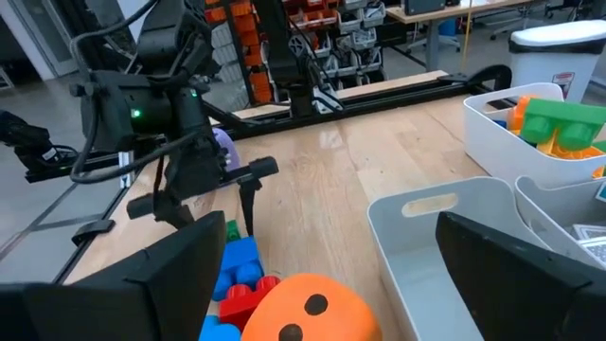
lateral correction for the green block at x=578, y=119: Right.
the green block at x=578, y=119 ahead of fingertips along the gripper's pointing direction: 20 cm.
